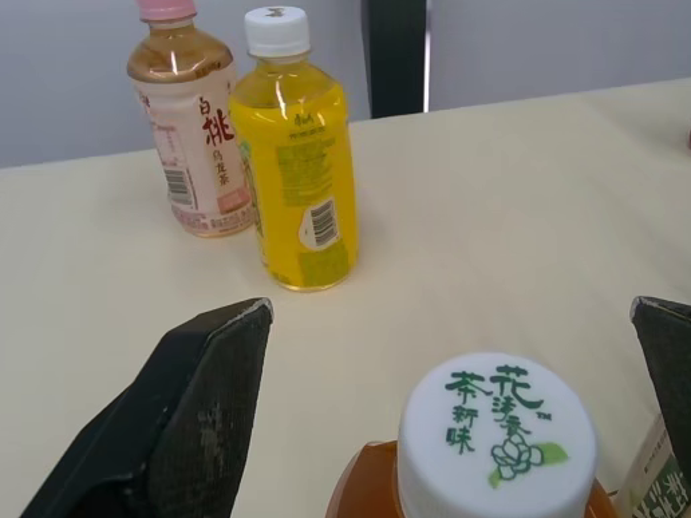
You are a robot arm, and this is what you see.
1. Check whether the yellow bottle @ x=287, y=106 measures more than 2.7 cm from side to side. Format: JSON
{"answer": true}
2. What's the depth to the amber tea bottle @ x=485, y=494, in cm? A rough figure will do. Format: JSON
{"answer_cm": 7}
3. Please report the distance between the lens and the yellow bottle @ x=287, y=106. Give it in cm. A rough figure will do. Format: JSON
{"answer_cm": 26}
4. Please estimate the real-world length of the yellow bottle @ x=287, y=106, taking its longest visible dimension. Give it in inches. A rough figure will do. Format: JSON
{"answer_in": 6}
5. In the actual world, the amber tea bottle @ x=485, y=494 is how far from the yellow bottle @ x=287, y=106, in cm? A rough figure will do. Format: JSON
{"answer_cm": 23}
